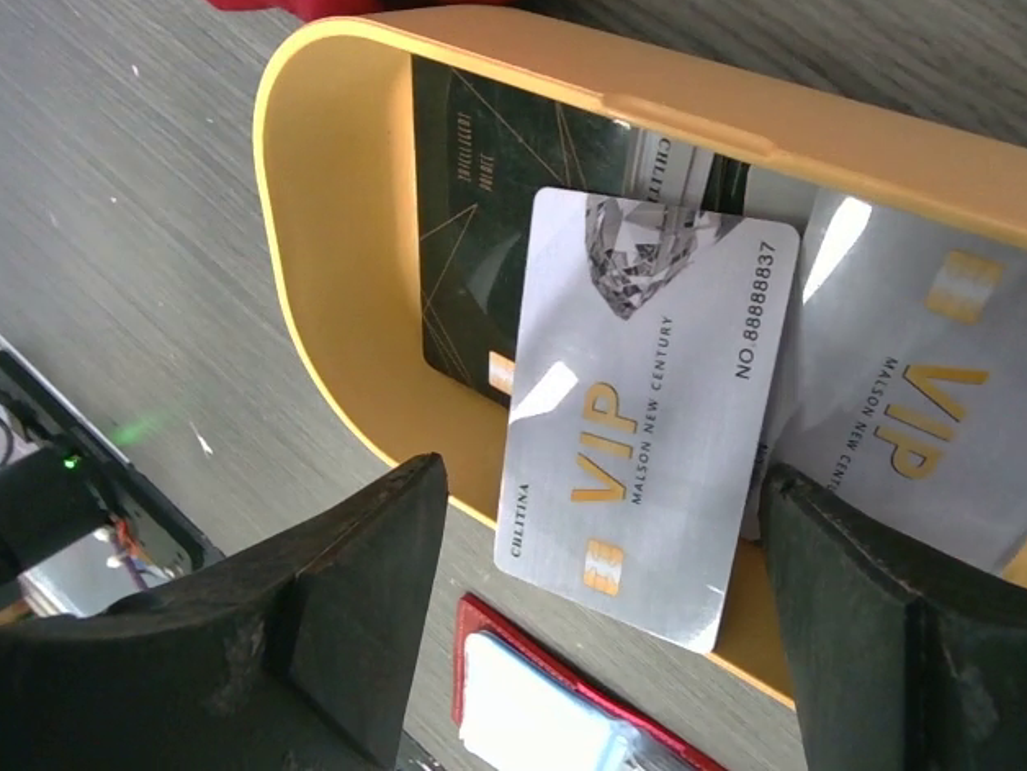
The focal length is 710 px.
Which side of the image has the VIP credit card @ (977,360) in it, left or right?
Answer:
right
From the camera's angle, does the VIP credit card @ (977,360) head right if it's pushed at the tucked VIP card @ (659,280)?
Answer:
no
